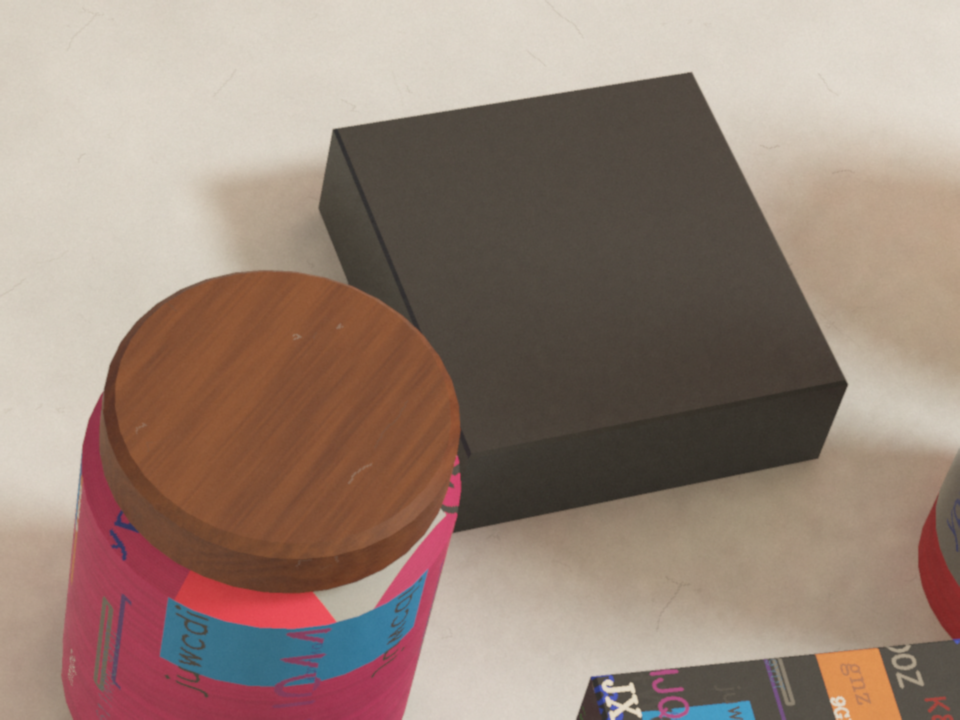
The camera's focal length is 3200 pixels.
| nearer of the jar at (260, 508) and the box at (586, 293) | jar |
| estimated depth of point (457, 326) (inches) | 26.7 |
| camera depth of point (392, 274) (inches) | 27.0 |
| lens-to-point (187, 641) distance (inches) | 22.8 |
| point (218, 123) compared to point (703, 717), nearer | point (703, 717) |
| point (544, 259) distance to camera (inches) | 27.3 |
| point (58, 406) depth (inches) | 27.0 |
